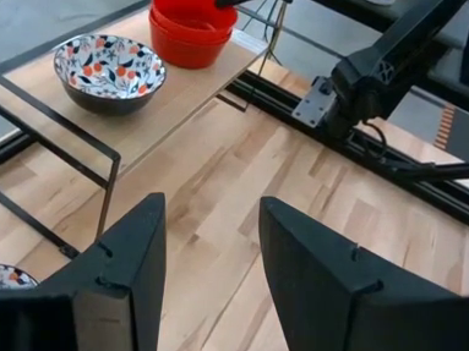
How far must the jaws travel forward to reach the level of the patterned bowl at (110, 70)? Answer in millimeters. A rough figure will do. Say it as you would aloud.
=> Four hundred eleven millimetres
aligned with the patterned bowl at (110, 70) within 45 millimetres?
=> No
